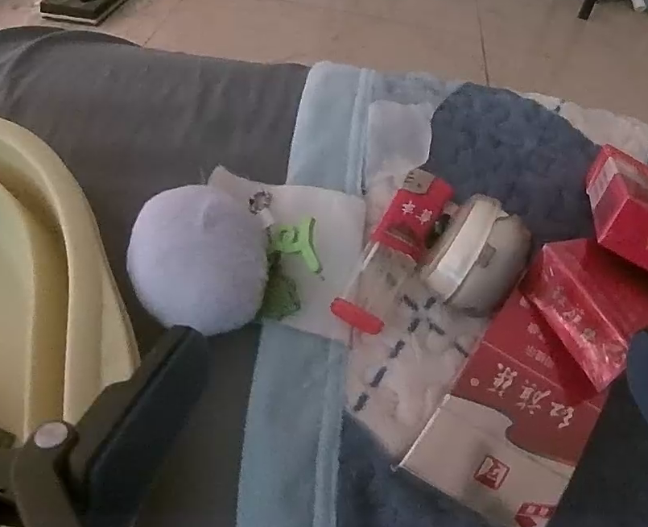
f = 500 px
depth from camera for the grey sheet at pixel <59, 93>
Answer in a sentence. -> In camera coordinates, the grey sheet at pixel <59, 93> has a depth of 24.6 centimetres.
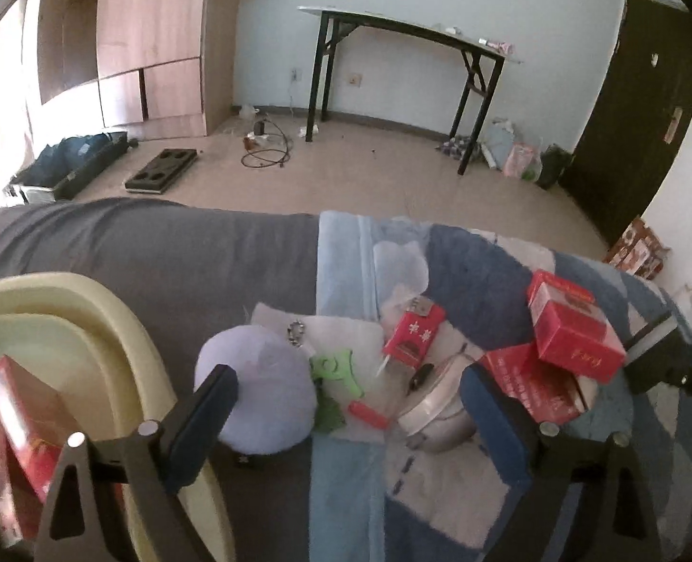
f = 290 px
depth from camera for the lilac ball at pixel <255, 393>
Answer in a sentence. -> In camera coordinates, the lilac ball at pixel <255, 393> has a depth of 10.9 centimetres.
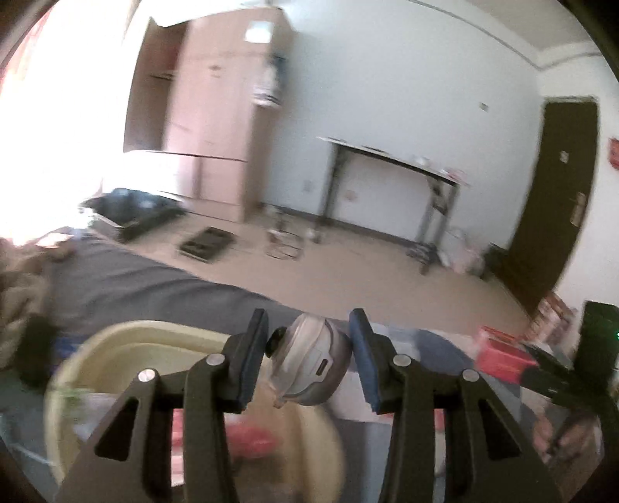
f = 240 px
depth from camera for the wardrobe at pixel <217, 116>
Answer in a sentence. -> In camera coordinates, the wardrobe at pixel <217, 116> has a depth of 135.6 centimetres.
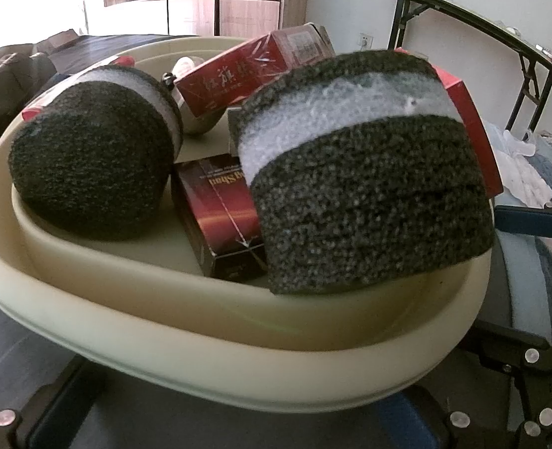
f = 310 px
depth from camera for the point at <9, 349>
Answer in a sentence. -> In camera coordinates, the point at <9, 349> has a depth of 9.1 centimetres.
